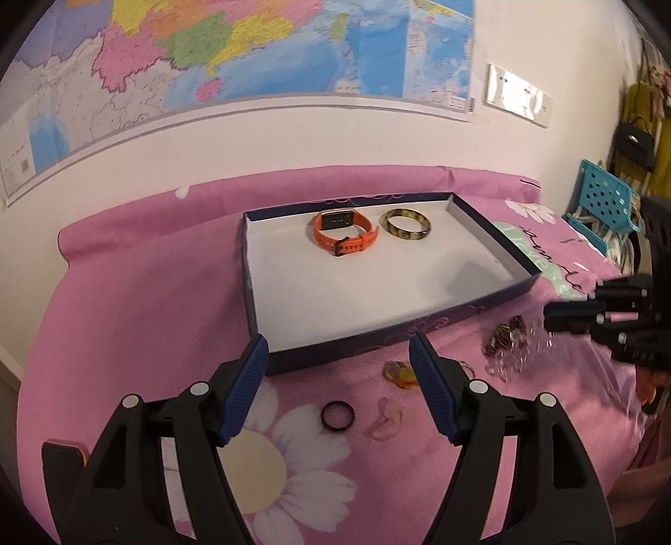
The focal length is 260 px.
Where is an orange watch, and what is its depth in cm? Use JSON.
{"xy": [339, 218], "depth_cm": 29.8}
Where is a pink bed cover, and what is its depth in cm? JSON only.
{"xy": [145, 313], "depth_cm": 19.4}
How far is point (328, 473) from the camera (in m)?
0.120
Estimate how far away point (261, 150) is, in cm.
32.0
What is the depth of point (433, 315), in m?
0.181
